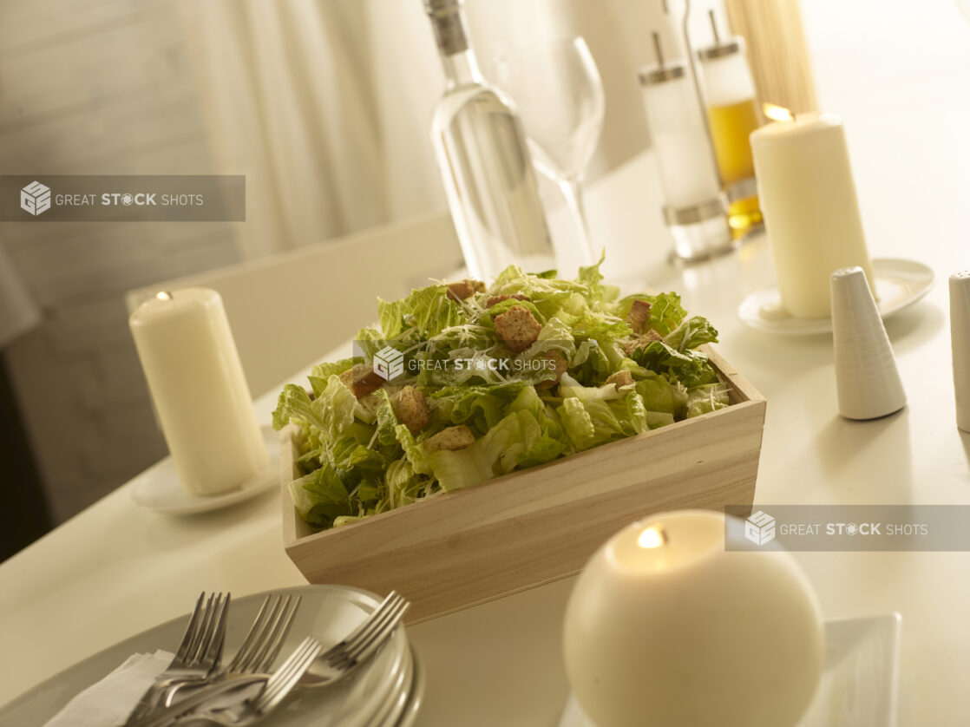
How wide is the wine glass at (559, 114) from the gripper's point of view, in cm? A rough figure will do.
approximately 7 cm
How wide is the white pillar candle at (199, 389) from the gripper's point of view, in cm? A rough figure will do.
approximately 7 cm
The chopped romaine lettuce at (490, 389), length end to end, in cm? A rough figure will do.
approximately 25 cm
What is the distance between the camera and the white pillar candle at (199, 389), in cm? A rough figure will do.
approximately 105 cm
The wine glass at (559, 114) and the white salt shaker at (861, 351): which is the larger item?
the wine glass
